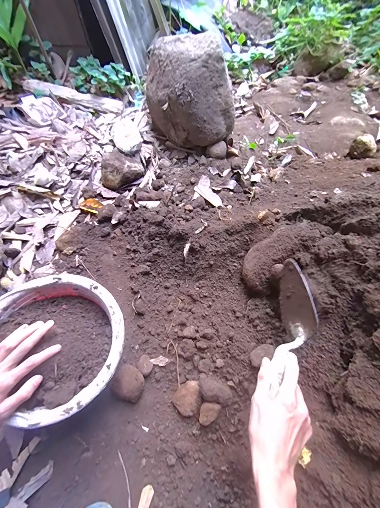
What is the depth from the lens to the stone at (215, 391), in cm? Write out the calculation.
Edge pixels: (200, 391), (231, 391)
Real size parallel to the image plane ≈ 6.5 cm
Apparent size = 231 - 200 = 31 px
Focal length ≈ 220 px
Depth = focal length · real size / apparent size = 220 · 6.5 / 31 = 46.1 cm
